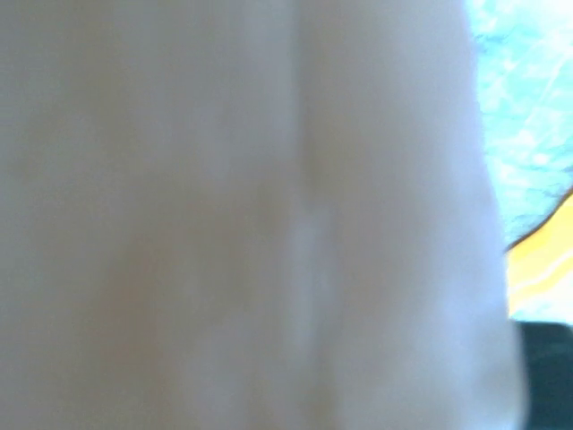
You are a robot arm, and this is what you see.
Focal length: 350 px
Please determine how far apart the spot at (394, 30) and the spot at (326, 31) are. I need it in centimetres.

2.1 centimetres

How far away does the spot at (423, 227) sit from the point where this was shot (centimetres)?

12.8 centimetres

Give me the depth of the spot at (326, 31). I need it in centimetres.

10.5 centimetres

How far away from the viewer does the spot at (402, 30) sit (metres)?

0.108 metres

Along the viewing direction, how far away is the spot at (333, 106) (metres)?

0.115 metres

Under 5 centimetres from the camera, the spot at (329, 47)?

No

